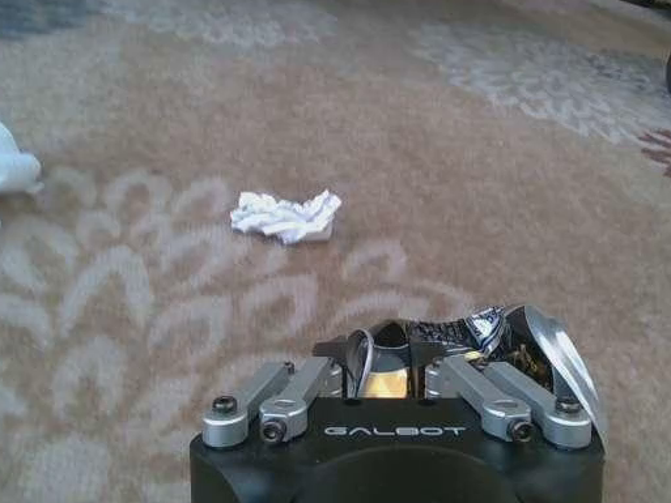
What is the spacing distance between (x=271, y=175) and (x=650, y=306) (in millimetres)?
283

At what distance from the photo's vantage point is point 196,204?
0.342 meters

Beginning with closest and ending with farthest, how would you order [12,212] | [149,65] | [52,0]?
[12,212]
[149,65]
[52,0]

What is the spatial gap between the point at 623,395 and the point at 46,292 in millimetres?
310

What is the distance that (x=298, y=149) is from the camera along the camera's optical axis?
42.5 centimetres

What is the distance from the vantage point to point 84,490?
0.643 ft

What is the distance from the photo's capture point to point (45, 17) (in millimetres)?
553

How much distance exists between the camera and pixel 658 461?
9.72 inches

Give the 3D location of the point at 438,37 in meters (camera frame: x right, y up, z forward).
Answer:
(0.160, 0.333, 0.777)

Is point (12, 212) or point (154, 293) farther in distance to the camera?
point (12, 212)

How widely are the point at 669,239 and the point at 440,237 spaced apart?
21.2cm

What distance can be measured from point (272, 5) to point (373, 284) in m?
0.591

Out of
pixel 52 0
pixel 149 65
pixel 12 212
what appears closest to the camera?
pixel 12 212

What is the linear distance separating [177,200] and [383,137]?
0.687ft

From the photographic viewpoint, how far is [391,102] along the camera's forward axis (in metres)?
0.539

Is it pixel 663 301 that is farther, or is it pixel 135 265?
pixel 663 301

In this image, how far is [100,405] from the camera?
0.223 m

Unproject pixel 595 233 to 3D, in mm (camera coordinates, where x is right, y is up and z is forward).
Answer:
(210, 15, 405)

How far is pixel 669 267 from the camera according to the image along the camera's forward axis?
0.384m

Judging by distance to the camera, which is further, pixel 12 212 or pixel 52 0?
pixel 52 0

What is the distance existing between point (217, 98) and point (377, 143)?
154mm

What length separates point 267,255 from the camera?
0.316 metres

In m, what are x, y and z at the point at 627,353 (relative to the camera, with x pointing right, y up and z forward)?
(0.175, -0.061, 0.302)
